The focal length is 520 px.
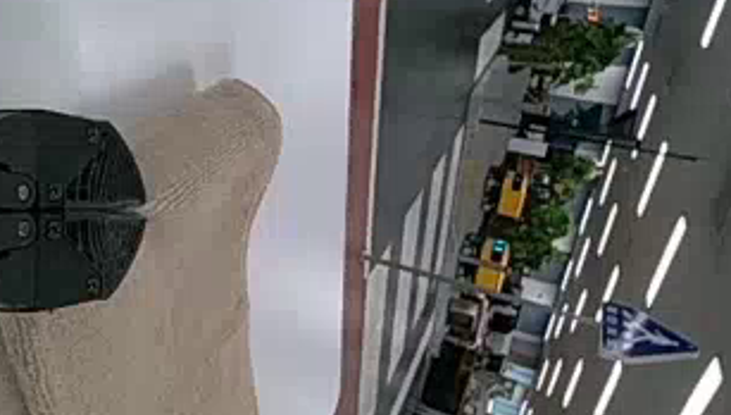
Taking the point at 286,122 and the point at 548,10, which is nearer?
the point at 286,122

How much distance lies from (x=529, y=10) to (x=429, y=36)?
5399 mm

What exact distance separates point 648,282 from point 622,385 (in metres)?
1.408

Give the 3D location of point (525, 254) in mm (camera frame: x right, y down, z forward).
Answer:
(3117, 924, 10535)

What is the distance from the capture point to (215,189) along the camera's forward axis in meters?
0.307

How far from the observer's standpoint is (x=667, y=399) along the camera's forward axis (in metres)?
5.461

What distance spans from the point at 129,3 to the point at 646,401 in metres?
7.031

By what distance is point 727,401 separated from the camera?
423.2 cm

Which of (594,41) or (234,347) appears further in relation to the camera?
(594,41)

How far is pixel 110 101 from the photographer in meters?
0.260

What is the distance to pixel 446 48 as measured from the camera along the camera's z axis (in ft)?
16.188

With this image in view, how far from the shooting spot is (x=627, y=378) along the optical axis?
6993 millimetres

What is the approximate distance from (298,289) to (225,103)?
9.75 inches

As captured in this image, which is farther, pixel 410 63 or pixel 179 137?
pixel 410 63

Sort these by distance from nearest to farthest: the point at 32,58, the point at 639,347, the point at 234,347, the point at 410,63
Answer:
1. the point at 32,58
2. the point at 234,347
3. the point at 639,347
4. the point at 410,63

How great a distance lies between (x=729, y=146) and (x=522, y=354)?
341.70 inches

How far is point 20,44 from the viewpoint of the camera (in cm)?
21.1

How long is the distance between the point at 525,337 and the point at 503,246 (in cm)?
581.2

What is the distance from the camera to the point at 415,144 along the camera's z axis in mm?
4612

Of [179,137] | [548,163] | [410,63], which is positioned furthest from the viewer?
[548,163]

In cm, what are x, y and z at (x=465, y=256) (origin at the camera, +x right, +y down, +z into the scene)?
(161.1, 80.6, 866.7)

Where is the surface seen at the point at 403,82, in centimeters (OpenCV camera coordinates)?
(27.0, -92.7, 387.3)

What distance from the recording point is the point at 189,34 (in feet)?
0.970
